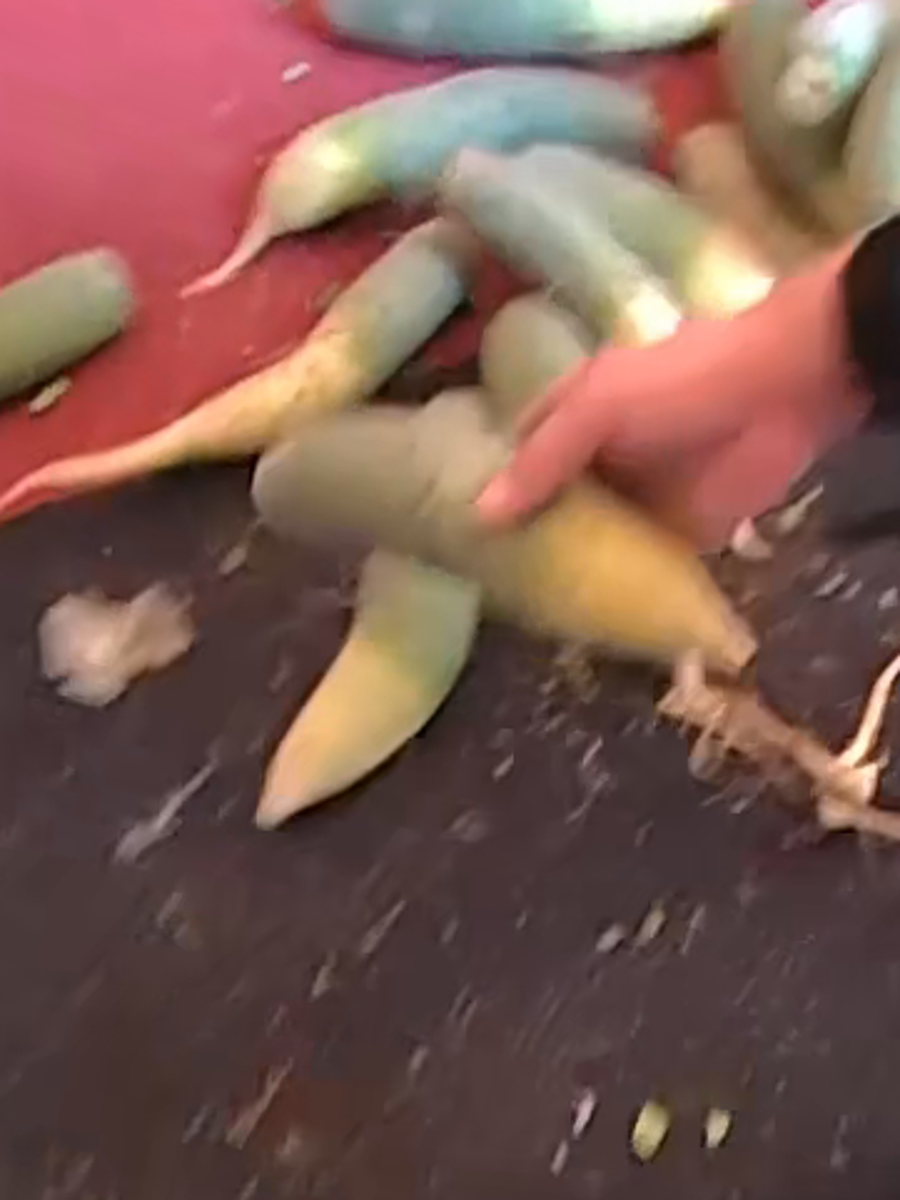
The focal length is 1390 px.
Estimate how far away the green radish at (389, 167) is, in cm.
78.4
